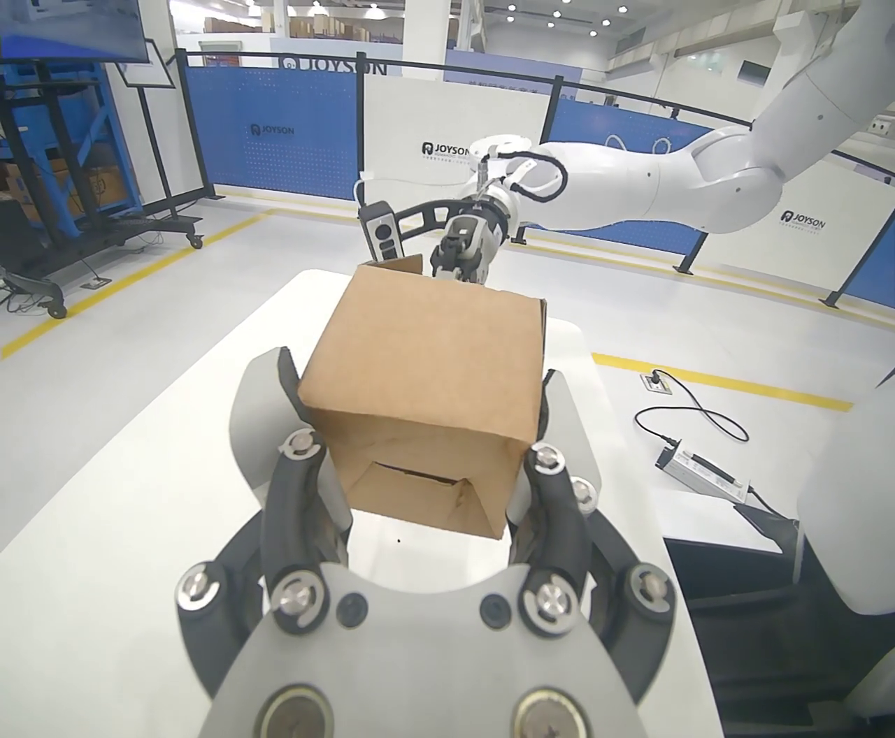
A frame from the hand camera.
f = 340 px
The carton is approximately 7 centimeters in width.
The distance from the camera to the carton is 11 centimeters.
